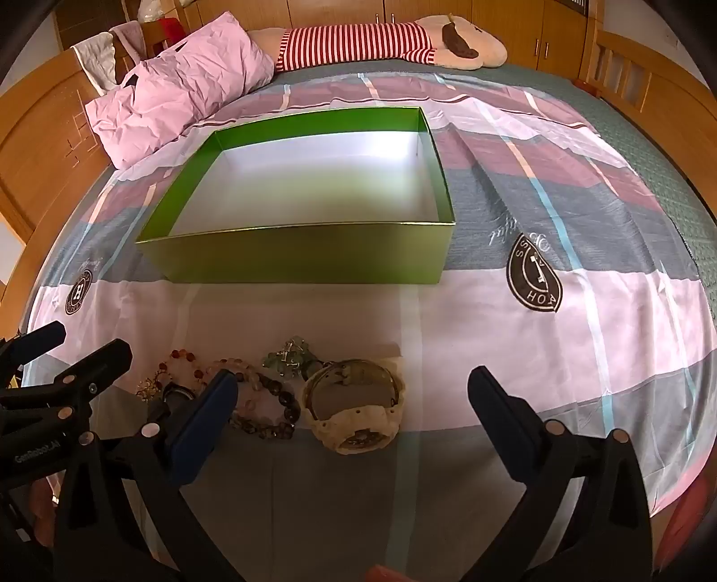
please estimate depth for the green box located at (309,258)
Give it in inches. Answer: Estimated at 8.0 in.
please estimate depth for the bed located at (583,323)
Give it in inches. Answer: Estimated at 7.3 in.
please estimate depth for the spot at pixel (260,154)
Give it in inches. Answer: Estimated at 12.8 in.
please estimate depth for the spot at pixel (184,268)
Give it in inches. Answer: Estimated at 8.8 in.
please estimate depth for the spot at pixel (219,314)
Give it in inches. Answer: Estimated at 8.9 in.
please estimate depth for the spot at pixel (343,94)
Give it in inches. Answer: Estimated at 18.9 in.
